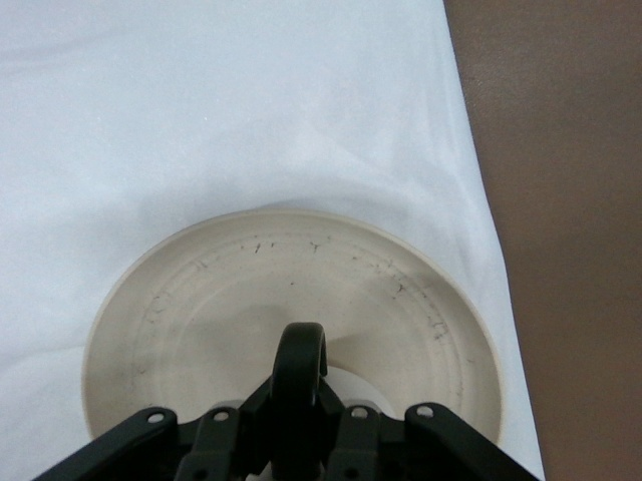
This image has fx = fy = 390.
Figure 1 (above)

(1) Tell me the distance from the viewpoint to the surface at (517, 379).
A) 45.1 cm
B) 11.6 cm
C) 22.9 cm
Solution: C
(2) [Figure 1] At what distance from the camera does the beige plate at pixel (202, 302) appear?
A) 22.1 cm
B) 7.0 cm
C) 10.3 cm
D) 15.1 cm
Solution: A
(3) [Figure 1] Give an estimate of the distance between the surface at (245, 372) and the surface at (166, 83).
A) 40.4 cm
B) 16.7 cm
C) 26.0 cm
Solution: B
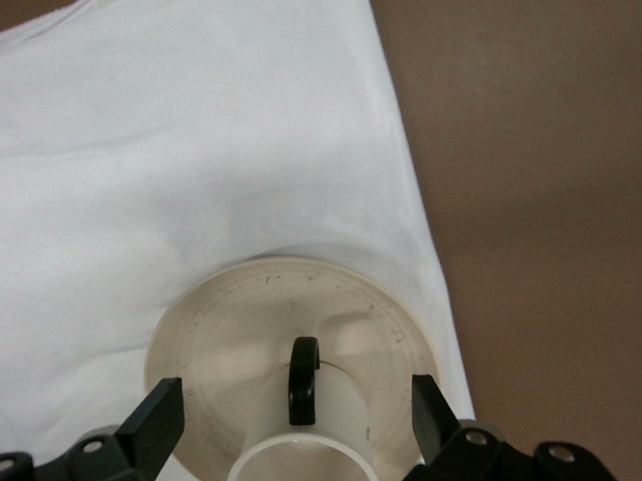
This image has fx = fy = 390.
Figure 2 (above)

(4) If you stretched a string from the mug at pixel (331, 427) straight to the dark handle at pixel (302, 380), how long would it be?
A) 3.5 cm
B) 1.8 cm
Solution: A
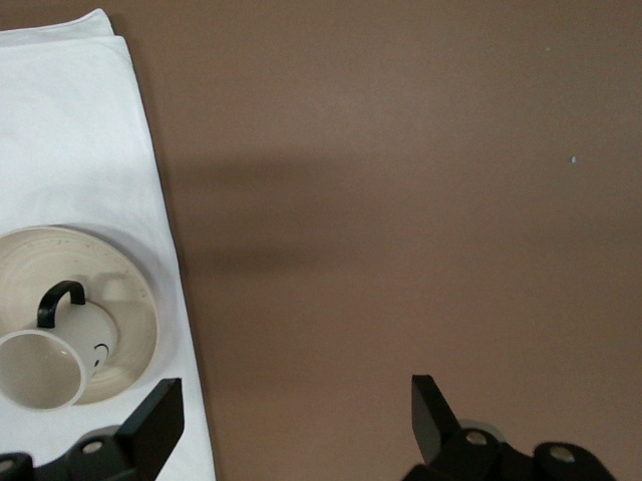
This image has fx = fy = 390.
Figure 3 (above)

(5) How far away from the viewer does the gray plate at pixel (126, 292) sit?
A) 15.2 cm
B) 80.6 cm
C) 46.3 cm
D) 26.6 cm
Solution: C
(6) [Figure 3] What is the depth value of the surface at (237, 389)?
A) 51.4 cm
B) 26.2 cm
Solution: A
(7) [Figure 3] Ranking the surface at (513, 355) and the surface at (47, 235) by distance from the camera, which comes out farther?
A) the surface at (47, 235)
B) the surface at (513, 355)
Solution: B
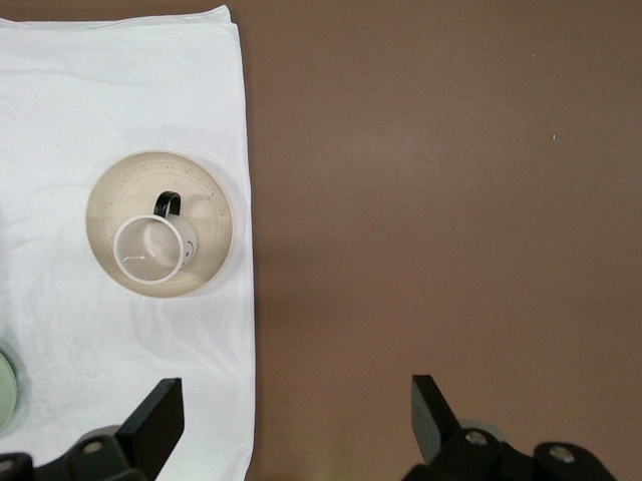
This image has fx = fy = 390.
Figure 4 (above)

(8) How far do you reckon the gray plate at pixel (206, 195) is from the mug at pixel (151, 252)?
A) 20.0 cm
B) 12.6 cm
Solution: B
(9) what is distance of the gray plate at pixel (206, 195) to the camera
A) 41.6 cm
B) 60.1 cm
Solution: B
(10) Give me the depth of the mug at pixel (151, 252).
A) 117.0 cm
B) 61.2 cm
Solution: B
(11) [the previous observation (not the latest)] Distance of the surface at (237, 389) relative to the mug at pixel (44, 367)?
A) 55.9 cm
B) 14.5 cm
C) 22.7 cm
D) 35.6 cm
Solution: C
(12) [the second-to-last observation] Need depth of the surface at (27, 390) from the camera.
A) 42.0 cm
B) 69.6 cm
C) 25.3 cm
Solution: A
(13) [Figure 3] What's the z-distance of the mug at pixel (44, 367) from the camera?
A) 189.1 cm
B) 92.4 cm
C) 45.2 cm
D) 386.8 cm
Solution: C
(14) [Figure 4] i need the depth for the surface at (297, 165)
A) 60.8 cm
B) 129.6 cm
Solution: A
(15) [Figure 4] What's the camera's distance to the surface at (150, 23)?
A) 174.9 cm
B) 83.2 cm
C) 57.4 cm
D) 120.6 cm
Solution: C
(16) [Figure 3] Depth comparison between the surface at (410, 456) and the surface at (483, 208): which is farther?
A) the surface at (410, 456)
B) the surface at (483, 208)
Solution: A
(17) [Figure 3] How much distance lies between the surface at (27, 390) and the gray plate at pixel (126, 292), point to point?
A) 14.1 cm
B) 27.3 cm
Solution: A
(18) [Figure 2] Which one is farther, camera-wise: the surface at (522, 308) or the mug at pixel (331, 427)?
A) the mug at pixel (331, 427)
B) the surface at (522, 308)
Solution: B
